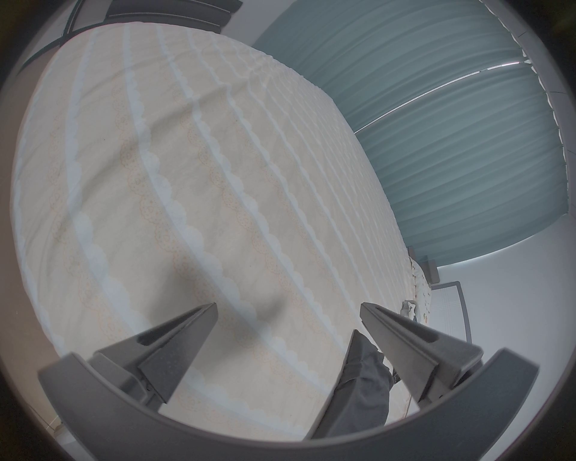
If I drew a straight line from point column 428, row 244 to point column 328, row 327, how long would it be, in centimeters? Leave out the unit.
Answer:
185.0
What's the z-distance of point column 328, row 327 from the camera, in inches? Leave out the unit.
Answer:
8.3
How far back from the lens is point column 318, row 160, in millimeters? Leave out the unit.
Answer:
343
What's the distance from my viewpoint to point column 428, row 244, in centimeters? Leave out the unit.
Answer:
132.7
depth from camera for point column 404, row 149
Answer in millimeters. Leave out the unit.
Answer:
1073
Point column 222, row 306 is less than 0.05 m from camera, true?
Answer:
no
